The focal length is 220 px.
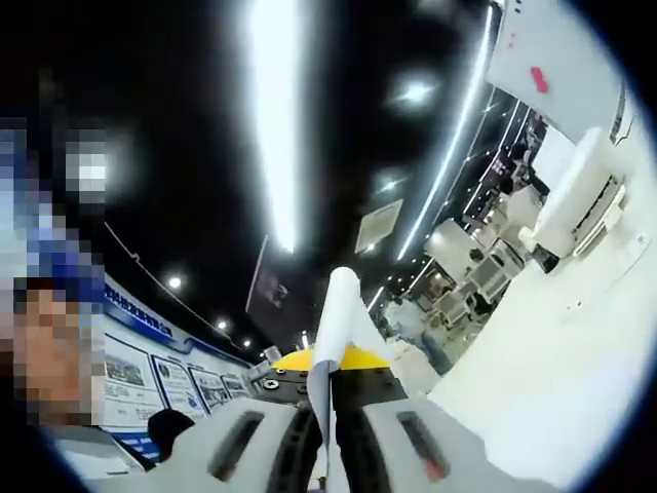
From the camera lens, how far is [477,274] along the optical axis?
7.297 feet

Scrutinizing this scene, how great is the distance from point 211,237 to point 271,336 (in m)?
1.650

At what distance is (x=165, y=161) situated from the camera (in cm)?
140.5

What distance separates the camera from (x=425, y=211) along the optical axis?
169.70 inches

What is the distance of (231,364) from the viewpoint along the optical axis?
11.928ft

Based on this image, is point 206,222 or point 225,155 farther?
point 206,222

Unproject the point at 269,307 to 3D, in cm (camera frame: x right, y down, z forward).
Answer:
(-29.1, 28.1, 100.4)

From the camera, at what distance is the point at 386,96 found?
6.793 ft

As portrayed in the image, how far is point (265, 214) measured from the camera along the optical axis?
2405 millimetres

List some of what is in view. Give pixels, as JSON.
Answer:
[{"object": "single curled sheet", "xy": [340, 317]}, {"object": "pale boxy machine", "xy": [579, 200]}]

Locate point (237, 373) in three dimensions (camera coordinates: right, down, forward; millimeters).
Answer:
(-1853, 2496, 3595)

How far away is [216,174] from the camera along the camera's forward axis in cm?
178.5

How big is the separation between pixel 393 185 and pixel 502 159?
176.3 centimetres

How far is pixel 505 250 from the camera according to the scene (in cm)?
215.4

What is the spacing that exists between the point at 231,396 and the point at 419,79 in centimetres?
539.6

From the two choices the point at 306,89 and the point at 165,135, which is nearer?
the point at 165,135

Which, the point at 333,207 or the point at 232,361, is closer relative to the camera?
the point at 333,207

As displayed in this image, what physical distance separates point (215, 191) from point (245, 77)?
1143mm
